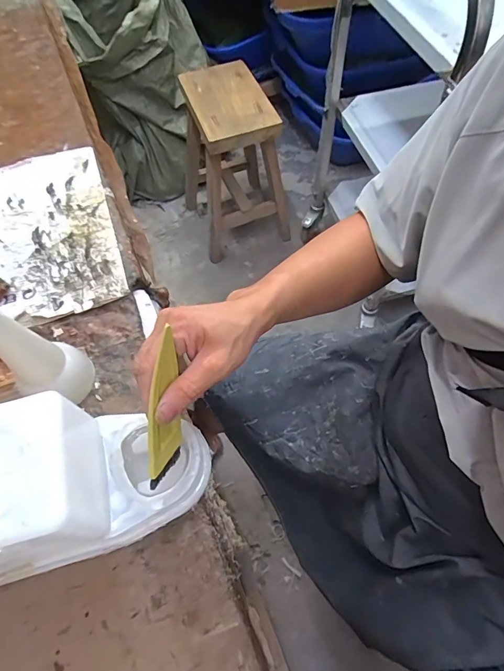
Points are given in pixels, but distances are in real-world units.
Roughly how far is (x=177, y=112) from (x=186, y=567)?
4.418 ft

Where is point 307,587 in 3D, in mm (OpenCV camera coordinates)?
(125, 569, 918)

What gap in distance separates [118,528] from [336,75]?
1029 mm

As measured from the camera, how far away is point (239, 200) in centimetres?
142.2

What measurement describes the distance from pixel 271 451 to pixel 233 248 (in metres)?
0.928

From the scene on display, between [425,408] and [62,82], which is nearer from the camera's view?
[425,408]

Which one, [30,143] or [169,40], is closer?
[30,143]

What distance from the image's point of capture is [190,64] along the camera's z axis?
51.28 inches

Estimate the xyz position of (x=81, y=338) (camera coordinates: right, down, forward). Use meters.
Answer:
(-0.188, 0.004, 0.449)

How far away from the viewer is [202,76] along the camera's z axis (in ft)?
3.554

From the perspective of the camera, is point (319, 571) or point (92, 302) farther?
point (319, 571)

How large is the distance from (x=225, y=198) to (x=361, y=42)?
1.981ft

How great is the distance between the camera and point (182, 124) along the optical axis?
1.323m

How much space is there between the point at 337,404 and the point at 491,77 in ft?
1.308

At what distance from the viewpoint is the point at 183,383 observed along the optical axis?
11.93 inches

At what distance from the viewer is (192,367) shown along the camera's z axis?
0.307 m

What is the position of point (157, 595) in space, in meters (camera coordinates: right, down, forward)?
(-0.076, 0.211, 0.330)

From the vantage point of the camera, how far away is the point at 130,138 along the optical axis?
1356 mm

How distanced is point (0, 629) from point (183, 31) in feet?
4.798

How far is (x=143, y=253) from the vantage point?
24.10 inches

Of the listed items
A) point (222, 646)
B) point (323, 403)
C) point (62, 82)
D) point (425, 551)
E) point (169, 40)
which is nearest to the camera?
point (222, 646)

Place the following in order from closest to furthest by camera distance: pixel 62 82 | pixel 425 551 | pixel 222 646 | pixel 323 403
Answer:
pixel 222 646
pixel 425 551
pixel 323 403
pixel 62 82

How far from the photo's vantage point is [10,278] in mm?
489
